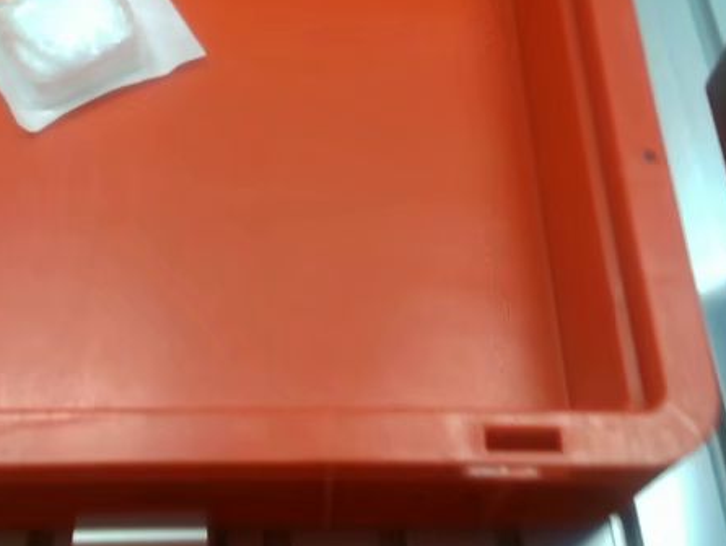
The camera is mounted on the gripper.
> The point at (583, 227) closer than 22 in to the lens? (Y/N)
Y.
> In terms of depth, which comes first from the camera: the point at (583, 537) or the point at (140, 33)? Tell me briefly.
The point at (583, 537) is the nearer one.
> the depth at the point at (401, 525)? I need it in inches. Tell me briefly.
About 13.3 in from the camera.
